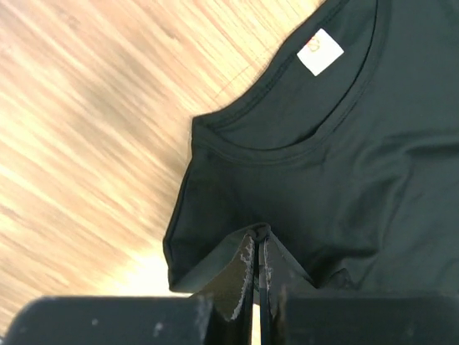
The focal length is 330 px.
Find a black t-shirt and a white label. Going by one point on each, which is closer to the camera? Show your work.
Black t-shirt: at (385, 163), depth ≈ 29.8 cm
White label: at (320, 50), depth ≈ 25.9 cm
Depths: 25.9 < 29.8
Closer: white label
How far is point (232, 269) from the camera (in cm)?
10.5
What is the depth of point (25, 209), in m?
0.220
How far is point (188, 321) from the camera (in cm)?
3.2
